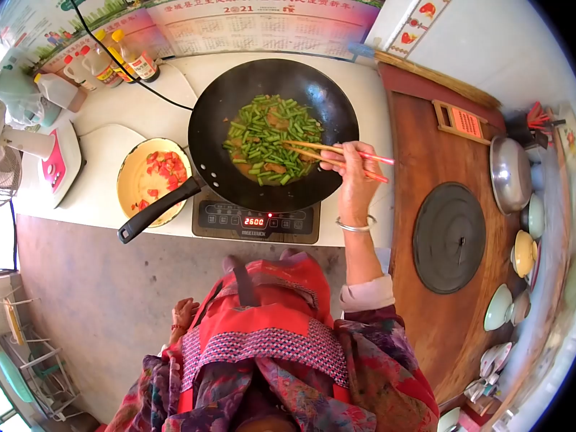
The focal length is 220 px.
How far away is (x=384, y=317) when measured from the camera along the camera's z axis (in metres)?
0.28

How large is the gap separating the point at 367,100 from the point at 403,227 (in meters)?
0.37

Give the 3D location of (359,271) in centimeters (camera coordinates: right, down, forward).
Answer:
(11.0, 8.4, 31.6)

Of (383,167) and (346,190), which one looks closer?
(346,190)

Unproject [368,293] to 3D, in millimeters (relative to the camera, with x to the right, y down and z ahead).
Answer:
(121, 112, 297)

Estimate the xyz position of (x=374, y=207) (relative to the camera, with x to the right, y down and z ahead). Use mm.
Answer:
(235, -22, 570)

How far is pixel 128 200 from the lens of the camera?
0.49 metres

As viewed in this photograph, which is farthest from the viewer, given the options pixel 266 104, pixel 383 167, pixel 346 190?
pixel 383 167

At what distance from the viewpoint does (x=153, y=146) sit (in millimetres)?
503

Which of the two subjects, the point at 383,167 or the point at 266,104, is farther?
the point at 383,167

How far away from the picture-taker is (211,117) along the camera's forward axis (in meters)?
0.40

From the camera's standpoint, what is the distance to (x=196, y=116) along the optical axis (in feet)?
1.23

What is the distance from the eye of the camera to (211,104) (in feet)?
1.29

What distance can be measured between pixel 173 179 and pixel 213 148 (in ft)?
0.58

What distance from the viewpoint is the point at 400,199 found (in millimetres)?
491

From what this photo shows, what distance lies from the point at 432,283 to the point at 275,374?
1.633 ft

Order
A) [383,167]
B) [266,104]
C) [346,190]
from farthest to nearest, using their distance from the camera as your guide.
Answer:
[383,167]
[266,104]
[346,190]

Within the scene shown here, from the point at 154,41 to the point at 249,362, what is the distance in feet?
2.62

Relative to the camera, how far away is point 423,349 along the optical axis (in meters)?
0.47

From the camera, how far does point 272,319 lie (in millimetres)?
248

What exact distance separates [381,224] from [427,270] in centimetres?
18.1

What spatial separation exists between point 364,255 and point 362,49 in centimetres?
53.1
